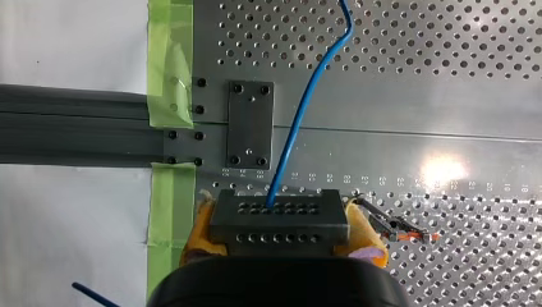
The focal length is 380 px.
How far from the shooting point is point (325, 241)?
123 mm

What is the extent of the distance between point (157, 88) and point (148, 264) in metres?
0.201

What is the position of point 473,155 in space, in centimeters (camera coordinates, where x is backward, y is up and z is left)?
(-43.6, 1.0, -22.6)

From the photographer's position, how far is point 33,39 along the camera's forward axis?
43.8 centimetres

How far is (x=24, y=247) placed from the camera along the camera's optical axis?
455mm

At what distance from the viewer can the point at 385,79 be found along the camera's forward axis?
43.2cm

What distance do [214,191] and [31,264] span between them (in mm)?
235

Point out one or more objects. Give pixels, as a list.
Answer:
- blue cable (297, 120)
- connector (278, 211)

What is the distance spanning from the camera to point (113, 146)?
44.8 cm

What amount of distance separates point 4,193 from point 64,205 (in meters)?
0.072

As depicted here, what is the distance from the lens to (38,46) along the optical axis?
438mm

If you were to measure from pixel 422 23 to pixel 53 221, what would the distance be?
0.477m

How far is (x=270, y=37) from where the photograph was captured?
0.431 m

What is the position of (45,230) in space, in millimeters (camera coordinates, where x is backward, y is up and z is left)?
(-451, -78, 265)

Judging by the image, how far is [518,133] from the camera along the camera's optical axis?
433 millimetres
